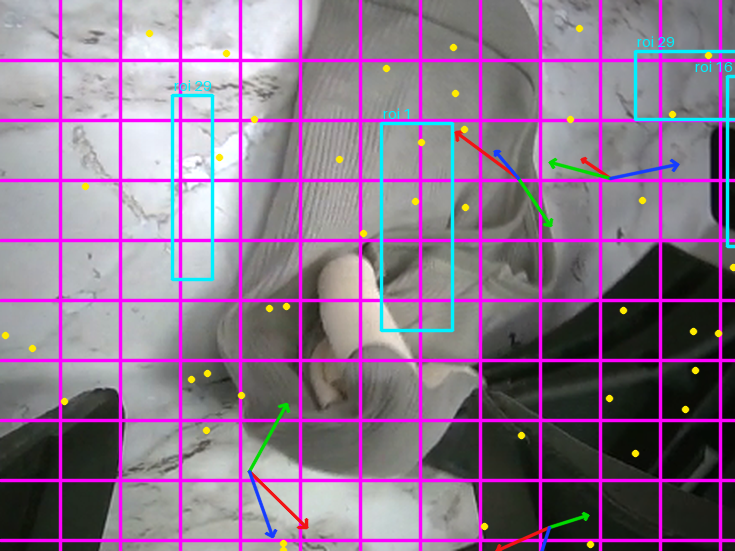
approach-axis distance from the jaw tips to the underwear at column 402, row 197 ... 3 inches.
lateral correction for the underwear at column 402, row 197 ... Right.
